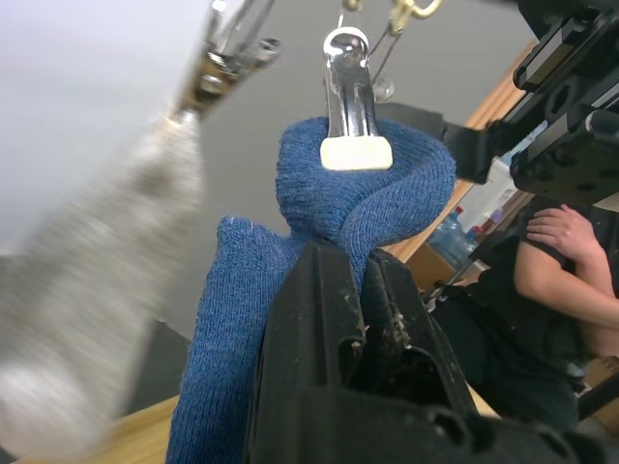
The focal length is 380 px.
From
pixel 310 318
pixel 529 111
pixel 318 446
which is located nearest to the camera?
pixel 318 446

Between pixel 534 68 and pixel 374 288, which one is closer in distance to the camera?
pixel 374 288

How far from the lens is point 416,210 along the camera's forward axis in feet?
0.341

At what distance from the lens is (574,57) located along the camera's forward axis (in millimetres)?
131

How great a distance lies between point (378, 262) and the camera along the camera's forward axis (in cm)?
8.9

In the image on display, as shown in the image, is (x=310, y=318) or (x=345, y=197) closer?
(x=310, y=318)

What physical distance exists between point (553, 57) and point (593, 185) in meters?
0.051

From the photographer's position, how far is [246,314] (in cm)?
8.8

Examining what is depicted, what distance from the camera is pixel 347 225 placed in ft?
0.325

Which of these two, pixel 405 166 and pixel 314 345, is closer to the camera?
pixel 314 345

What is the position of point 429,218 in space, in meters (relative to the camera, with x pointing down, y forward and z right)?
(-0.004, 0.108, 0.034)

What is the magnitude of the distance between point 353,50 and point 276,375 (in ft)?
0.388

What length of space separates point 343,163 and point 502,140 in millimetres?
97

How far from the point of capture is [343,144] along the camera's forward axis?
0.399 ft

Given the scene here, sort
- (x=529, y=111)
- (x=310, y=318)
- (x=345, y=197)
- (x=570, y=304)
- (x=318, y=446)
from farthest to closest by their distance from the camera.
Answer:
1. (x=570, y=304)
2. (x=529, y=111)
3. (x=345, y=197)
4. (x=310, y=318)
5. (x=318, y=446)

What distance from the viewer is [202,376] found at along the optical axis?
8.2 centimetres

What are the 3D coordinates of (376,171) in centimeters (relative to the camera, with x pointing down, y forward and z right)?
(-1.9, 11.8, 2.1)

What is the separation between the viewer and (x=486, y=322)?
3.080ft

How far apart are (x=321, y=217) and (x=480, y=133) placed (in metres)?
0.112

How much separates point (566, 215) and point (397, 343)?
0.996 m

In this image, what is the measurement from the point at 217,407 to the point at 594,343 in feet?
3.523

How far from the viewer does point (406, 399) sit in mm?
69

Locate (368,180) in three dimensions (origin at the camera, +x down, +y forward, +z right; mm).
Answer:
(-16, 114, 18)
